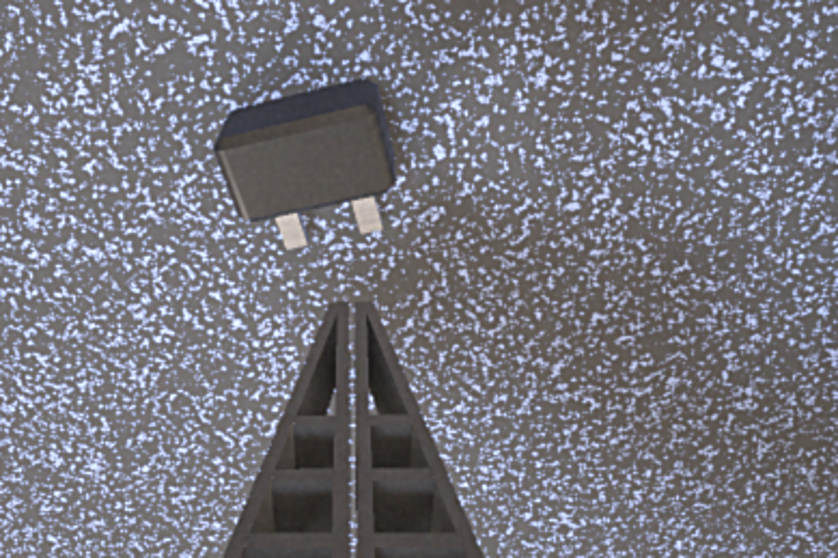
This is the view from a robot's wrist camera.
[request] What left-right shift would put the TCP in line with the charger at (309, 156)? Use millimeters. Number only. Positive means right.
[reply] -11
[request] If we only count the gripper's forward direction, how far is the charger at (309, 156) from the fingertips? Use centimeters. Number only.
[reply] 7.2
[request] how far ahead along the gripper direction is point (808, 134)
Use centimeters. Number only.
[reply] 9.3
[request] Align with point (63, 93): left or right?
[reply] left
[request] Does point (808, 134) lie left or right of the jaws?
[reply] right
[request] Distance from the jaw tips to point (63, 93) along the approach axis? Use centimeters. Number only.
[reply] 9.9
